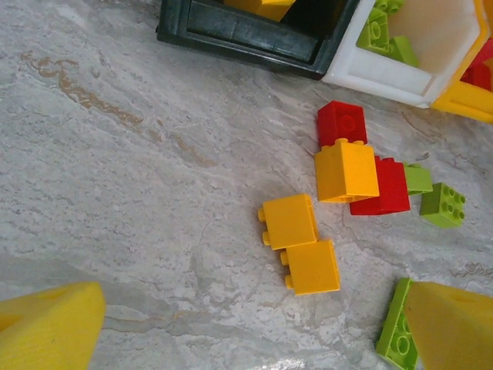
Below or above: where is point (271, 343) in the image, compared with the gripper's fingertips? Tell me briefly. Point (271, 343) appears below the gripper's fingertips in the image.
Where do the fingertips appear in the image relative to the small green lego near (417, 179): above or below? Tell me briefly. The fingertips appear below the small green lego near (417, 179) in the image.
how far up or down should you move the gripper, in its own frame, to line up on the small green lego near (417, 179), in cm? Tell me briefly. Shift 2.9 cm down.
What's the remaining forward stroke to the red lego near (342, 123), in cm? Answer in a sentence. The along-axis distance from the fingertips to the red lego near (342, 123) works out to 16.2 cm.
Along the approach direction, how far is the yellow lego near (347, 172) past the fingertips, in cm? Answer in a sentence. The approach-axis offset between the TCP and the yellow lego near (347, 172) is 12.6 cm.
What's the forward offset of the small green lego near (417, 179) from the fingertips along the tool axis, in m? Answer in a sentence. The forward offset of the small green lego near (417, 179) from the gripper's fingertips along the approach axis is 0.154 m.
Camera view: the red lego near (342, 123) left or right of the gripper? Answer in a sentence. Horizontally, the red lego near (342, 123) is offset from the gripper to the right.
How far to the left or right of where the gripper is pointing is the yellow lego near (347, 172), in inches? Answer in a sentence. For the fingers to line up with the yellow lego near (347, 172), the hand should shift 2.5 in to the right.
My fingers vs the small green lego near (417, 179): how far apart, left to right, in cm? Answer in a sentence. The TCP must translate sideways to align with the small green lego near (417, 179), by 13.3 cm to the right.
